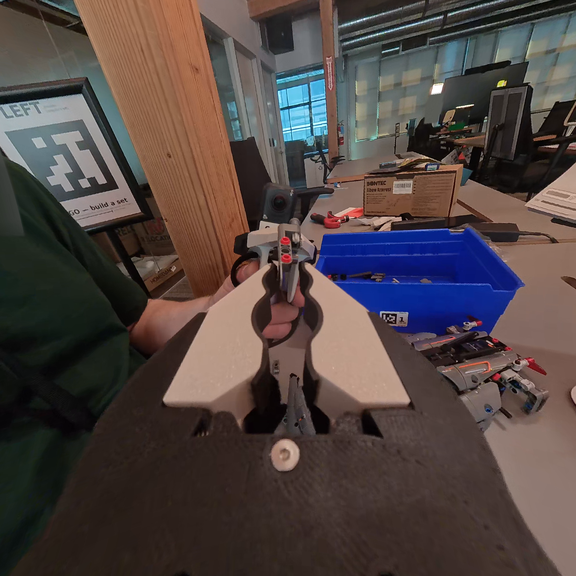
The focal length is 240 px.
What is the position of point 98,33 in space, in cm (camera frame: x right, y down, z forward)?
(-36.9, -49.6, 47.1)

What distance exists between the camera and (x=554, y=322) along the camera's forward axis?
1.201ft

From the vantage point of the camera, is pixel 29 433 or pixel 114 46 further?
pixel 114 46

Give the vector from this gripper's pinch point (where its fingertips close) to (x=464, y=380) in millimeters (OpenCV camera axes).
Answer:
(181, 110, 96)

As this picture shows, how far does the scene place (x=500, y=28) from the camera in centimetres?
454.3

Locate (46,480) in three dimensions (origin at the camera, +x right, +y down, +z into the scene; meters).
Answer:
(-0.197, 0.157, 0.197)

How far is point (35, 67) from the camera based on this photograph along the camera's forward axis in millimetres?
1421

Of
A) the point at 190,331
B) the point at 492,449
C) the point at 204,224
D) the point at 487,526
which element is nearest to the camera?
the point at 487,526

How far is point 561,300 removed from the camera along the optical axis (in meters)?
0.404

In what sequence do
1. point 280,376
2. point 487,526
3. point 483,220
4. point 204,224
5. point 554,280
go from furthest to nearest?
point 483,220 → point 204,224 → point 554,280 → point 280,376 → point 487,526

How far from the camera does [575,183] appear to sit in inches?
10.46

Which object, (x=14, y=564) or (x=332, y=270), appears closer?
(x=14, y=564)

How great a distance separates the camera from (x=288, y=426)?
268mm

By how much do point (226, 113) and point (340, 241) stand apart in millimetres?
4272

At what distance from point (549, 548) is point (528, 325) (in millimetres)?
287

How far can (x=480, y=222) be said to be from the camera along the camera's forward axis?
0.682 meters

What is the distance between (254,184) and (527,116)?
1390 mm

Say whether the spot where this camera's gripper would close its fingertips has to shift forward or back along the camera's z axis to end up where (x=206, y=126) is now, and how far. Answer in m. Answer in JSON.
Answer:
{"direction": "forward", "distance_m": 0.421}

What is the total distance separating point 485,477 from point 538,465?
291 mm

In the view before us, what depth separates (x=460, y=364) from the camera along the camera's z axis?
0.855ft

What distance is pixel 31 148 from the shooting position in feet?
1.780

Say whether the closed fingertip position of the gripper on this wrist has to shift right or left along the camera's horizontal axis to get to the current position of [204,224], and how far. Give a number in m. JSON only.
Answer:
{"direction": "left", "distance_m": 0.221}

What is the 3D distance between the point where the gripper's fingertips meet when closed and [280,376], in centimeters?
25.2

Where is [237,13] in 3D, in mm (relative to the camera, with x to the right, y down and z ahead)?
(-736, -4017, 3539)

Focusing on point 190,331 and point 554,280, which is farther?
point 554,280

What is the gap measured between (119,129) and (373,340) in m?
2.484

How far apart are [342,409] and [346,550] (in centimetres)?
3.1
